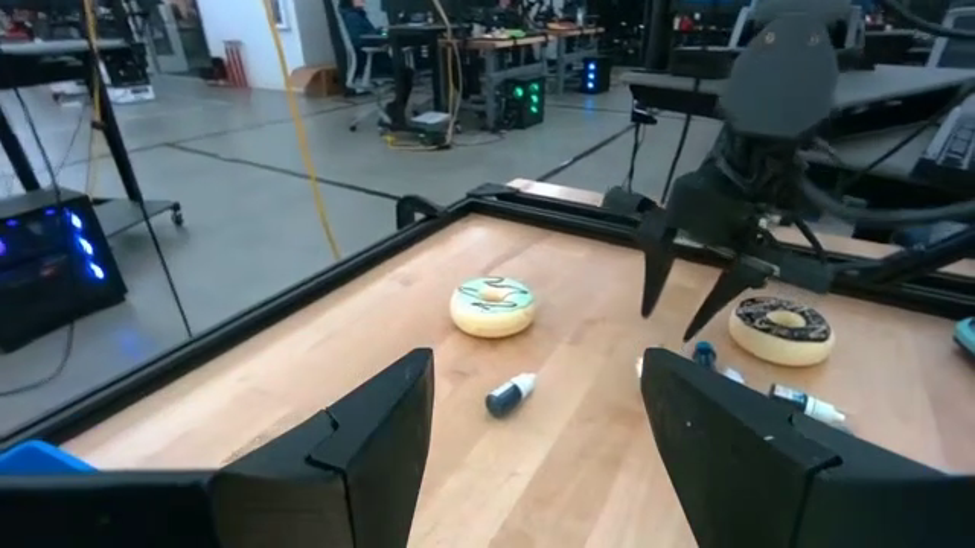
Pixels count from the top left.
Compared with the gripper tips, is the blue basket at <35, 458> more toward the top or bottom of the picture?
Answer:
Bottom
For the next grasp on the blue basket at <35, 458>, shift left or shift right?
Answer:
left
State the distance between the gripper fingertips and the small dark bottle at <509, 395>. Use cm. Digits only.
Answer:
27.1
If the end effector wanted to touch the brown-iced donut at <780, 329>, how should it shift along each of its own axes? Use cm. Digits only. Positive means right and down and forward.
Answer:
[23.7, 12.9, 28.6]
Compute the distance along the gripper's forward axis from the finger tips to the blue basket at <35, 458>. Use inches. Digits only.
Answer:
5.0
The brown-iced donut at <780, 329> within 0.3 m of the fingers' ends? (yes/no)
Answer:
No
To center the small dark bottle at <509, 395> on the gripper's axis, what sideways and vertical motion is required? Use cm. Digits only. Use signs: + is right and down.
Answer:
[0.3, 15.4]
